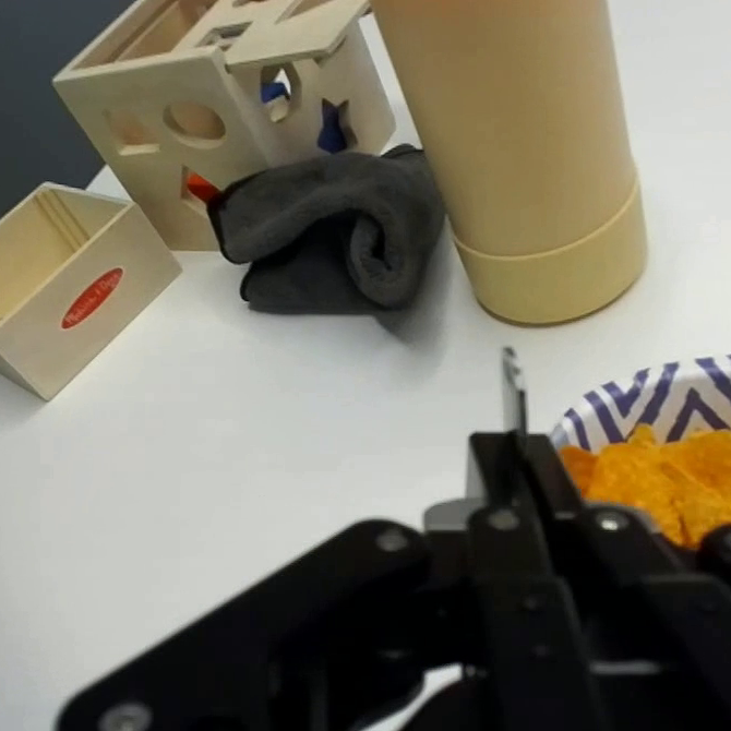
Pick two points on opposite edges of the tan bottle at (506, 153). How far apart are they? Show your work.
Real size ≈ 8.4 cm
Edges: (432, 167), (625, 132)
Size in the image = √((625 − 432)² + (167 − 132)²) = 196 px
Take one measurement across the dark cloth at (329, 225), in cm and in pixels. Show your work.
Real size ≈ 9.1 cm
Edges: (315, 158), (348, 313)
Size in the image = √((348 − 315)² + (313 − 158)²) = 158 px
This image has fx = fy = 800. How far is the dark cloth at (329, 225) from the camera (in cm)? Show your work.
Distance = focal length × real size ÷ size in the image = 800 × 9.1 ÷ 158 = 46.1 cm
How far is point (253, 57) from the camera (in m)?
0.437
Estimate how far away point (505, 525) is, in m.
0.126
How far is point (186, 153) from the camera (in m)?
0.508
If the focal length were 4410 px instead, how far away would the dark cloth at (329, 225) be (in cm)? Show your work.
Distance = focal length × real size ÷ size in the image = 4410 × 9.1 ÷ 158 = 254.0 cm
